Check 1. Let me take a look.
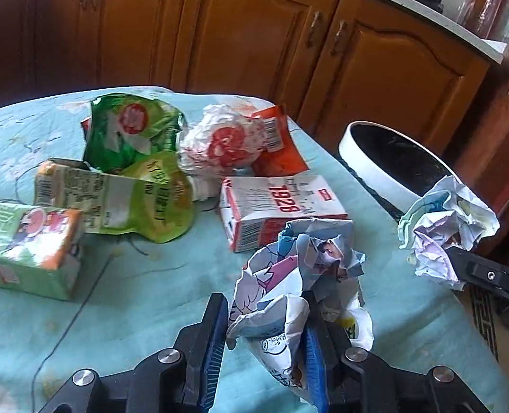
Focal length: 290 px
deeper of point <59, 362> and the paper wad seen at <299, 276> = point <59, 362>
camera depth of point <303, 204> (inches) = 9.2
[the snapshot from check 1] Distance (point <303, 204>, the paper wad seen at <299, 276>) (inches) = 5.1
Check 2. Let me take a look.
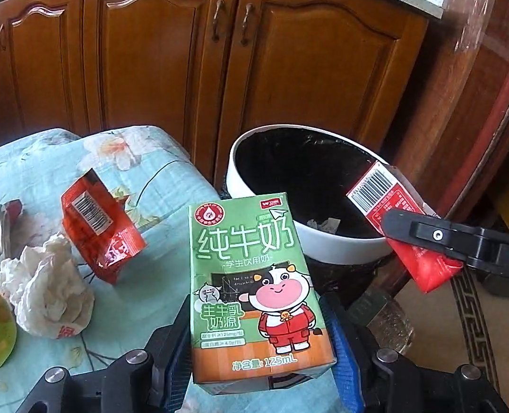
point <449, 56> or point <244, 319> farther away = point <449, 56>
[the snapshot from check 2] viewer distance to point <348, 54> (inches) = 24.2
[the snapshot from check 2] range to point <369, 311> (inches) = 18.5
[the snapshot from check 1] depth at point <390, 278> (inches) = 9.3
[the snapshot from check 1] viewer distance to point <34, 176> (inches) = 9.5
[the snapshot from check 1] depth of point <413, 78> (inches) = 26.7
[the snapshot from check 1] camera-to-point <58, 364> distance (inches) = 5.1
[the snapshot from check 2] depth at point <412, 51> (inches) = 22.2
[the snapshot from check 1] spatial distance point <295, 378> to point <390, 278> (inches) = 7.0
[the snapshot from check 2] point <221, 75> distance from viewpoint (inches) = 27.7
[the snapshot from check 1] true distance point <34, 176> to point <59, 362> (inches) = 7.9
